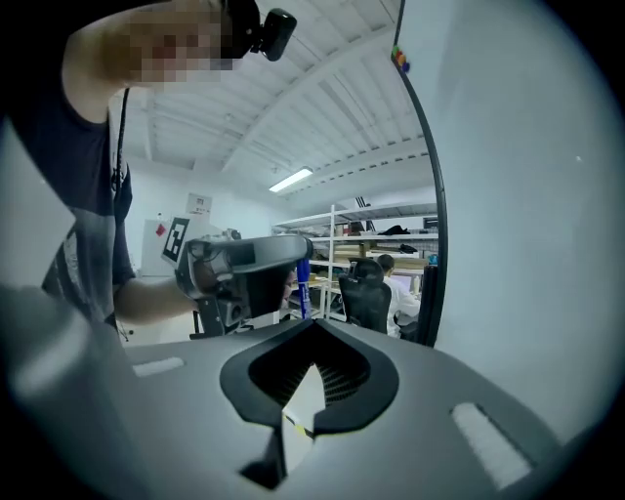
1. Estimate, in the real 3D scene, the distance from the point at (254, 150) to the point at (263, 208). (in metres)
1.434 m
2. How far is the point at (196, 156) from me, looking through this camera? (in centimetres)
211.4 cm
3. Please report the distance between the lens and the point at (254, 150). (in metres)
2.115 m
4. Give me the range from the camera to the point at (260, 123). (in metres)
1.408 m
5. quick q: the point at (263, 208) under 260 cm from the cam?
no
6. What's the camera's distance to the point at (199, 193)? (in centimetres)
223.9 cm
